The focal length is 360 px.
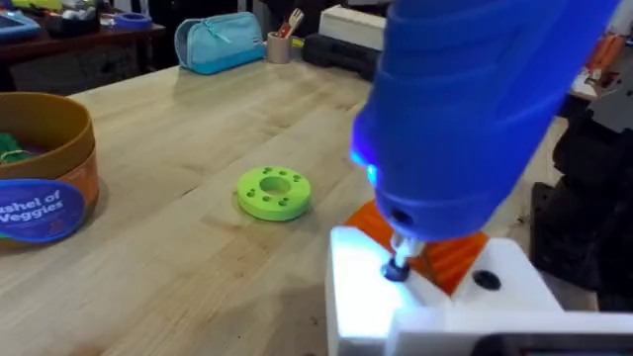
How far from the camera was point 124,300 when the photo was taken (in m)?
0.304

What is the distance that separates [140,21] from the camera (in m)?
1.312

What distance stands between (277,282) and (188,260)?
3.49 inches

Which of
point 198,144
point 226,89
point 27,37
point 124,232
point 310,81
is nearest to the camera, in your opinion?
point 124,232

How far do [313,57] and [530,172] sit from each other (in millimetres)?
543

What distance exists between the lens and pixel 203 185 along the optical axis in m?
0.445

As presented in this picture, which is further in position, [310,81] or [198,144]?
[310,81]

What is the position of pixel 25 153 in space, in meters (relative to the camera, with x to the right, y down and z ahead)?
(-0.273, -0.026, 0.341)

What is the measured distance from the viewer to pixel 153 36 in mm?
1349

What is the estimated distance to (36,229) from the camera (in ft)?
1.040

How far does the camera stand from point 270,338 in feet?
0.970

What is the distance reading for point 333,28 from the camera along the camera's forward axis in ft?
2.894

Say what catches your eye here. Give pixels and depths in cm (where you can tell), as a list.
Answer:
- orange-brown bucket (45, 188): 30.0 cm
- dark screw (397, 269)

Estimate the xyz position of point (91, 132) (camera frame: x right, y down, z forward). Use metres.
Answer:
(-0.210, -0.047, 0.340)

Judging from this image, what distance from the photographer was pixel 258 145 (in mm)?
541

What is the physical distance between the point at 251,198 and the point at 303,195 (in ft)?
0.198

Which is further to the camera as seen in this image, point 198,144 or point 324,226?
point 198,144

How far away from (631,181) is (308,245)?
322 mm
